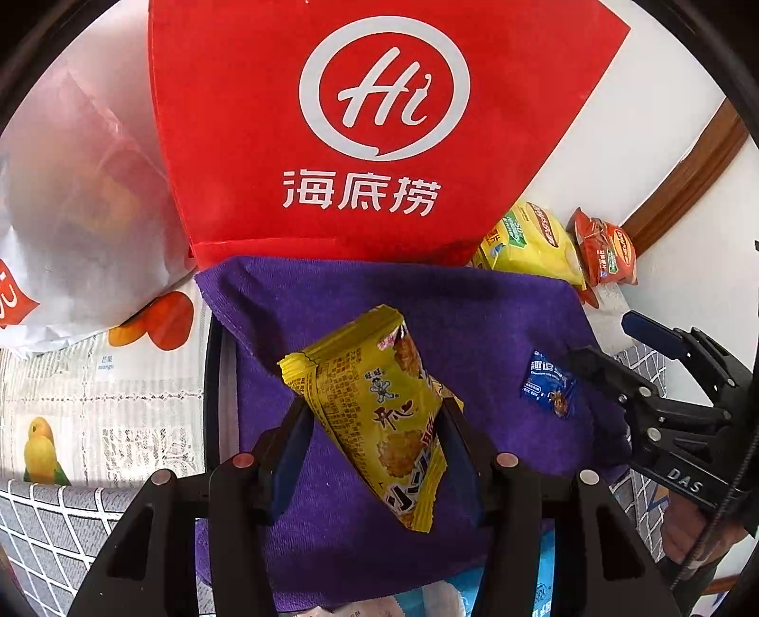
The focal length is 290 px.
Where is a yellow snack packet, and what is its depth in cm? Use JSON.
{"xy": [365, 382], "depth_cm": 9.3}
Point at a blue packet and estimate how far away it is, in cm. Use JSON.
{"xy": [549, 386], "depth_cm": 21.5}
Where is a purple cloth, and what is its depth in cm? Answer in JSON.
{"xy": [338, 547], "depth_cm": 13.6}
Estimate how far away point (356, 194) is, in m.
0.160
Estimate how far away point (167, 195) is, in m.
0.155
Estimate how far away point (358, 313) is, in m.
0.214
